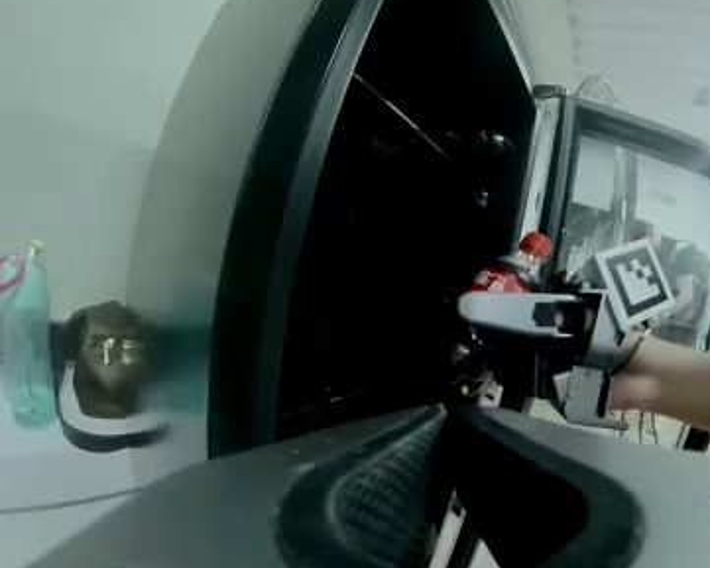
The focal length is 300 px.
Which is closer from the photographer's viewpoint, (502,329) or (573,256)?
(502,329)

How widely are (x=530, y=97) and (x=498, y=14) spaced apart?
0.150 m

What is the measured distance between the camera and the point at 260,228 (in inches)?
5.10

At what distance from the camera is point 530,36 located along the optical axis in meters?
1.516

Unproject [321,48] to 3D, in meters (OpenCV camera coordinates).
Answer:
(-0.023, -0.111, 0.120)

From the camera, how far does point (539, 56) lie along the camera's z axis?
1660 mm

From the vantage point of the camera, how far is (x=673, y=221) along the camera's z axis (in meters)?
0.279

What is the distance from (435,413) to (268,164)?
12.3 centimetres

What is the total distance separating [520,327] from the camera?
19.5cm

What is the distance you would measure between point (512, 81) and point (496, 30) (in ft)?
0.296

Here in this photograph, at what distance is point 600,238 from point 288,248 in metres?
0.434

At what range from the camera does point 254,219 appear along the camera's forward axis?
0.427ft

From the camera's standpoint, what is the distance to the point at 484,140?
1.161 feet

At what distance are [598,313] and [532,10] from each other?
94.67 inches

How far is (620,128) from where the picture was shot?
28.2cm

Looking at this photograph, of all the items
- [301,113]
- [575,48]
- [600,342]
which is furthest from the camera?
[575,48]

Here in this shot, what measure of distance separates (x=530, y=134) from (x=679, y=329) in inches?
16.24

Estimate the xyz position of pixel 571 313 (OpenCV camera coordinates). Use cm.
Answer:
(16.3, 2.7, 18.7)

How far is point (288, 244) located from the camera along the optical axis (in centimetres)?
13.1

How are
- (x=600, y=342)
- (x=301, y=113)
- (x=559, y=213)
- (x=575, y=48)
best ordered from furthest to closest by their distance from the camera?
(x=575, y=48) > (x=559, y=213) > (x=600, y=342) > (x=301, y=113)

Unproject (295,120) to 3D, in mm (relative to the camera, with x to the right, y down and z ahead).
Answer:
(-29, -71, 124)

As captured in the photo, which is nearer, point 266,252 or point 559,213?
point 266,252

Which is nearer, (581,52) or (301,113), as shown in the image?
(301,113)
